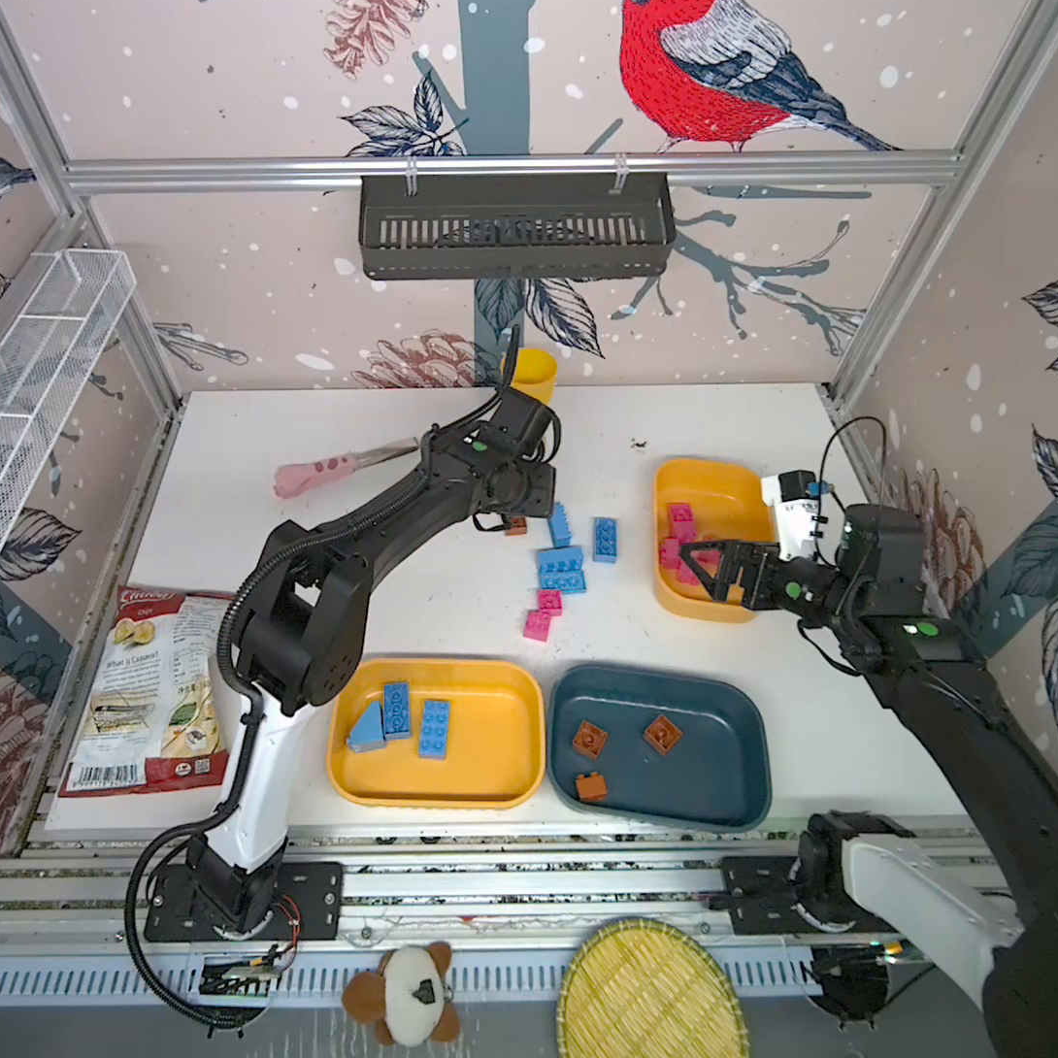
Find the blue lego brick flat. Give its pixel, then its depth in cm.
(435, 720), 86.1 cm
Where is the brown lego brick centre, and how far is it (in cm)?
(662, 733), 84.5 cm
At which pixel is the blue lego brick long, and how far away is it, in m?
(397, 721), 0.852 m
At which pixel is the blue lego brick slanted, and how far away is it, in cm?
(368, 733), 83.8 cm
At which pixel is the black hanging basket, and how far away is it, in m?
(456, 232), 1.094 m
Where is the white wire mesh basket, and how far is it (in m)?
(82, 291), 0.955 m
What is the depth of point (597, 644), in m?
0.944
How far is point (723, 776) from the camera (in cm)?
82.2
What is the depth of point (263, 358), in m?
1.240
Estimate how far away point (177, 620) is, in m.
0.892
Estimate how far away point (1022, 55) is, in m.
0.845
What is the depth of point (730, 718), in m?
0.858
